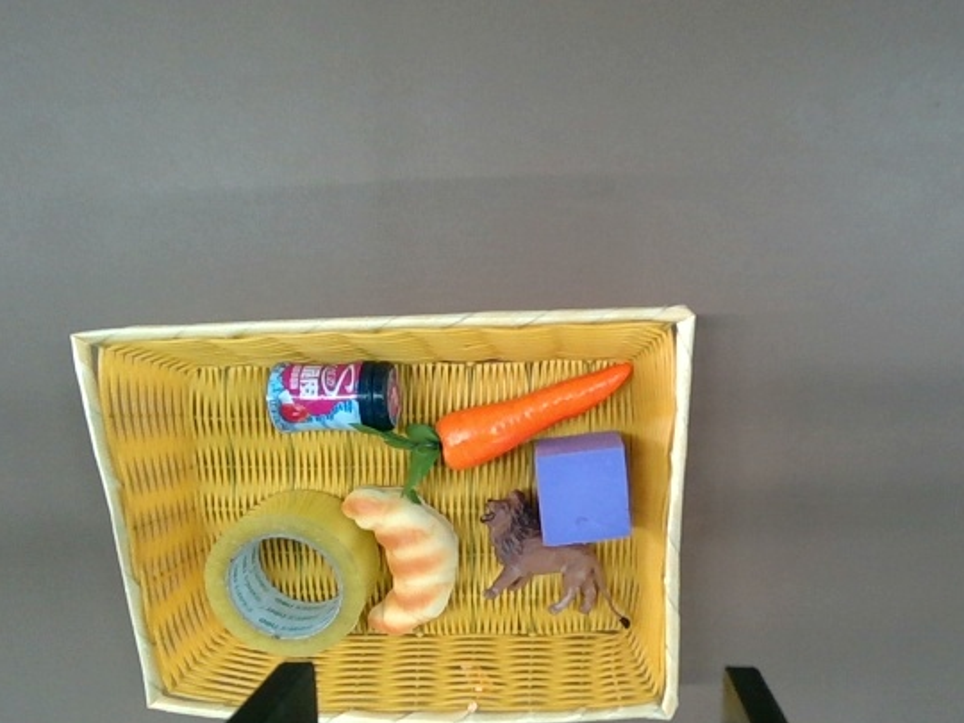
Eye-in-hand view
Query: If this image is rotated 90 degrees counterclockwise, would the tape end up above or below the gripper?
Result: below
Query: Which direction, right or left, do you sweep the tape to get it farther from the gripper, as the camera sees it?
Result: left
